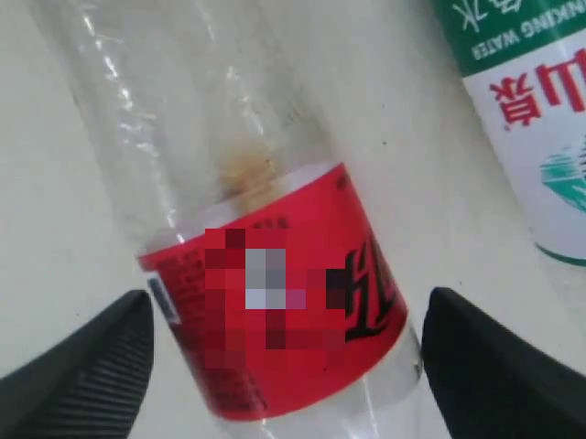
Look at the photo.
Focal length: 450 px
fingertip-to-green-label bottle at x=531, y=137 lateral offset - right: 2.2 inches
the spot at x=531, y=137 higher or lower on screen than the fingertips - higher
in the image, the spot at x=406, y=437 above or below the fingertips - below
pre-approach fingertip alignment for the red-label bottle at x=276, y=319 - left: 0.1 inches and up: 0.5 inches
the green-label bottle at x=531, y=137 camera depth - 4.2 inches
